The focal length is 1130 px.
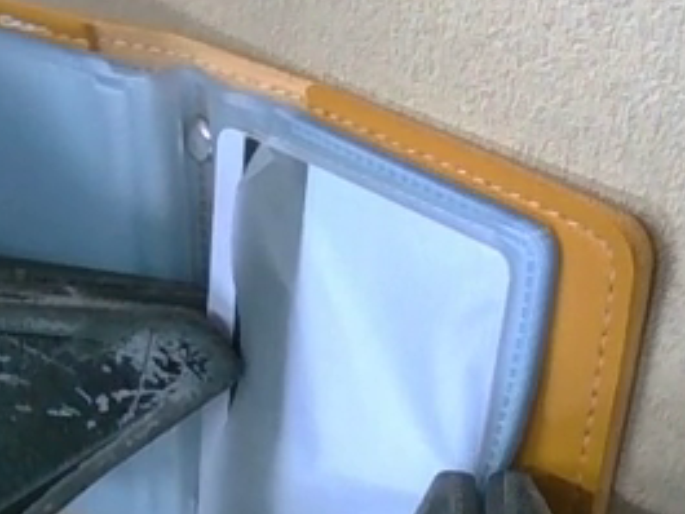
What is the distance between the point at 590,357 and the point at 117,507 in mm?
106

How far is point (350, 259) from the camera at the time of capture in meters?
0.153

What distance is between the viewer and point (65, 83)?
178 mm

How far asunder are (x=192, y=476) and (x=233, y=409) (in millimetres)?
19

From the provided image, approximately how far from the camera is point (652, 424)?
0.131m

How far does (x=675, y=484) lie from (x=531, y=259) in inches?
1.28

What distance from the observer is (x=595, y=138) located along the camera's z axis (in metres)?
0.127

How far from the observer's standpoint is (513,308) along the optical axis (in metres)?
0.136

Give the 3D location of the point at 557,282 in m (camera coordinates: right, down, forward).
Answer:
(0.026, 0.003, 0.132)

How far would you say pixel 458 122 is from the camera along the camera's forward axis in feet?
0.469

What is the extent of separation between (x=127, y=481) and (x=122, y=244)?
4.4cm

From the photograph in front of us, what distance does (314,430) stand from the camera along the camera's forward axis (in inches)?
6.56

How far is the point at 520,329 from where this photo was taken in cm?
13.5

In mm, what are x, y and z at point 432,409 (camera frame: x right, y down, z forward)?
(12, 20, 148)

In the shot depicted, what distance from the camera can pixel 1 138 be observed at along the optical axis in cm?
19.2

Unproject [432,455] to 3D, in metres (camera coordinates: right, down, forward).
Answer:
(0.012, 0.027, 0.151)

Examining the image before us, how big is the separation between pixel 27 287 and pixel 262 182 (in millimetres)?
40

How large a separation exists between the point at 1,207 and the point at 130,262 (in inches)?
1.12
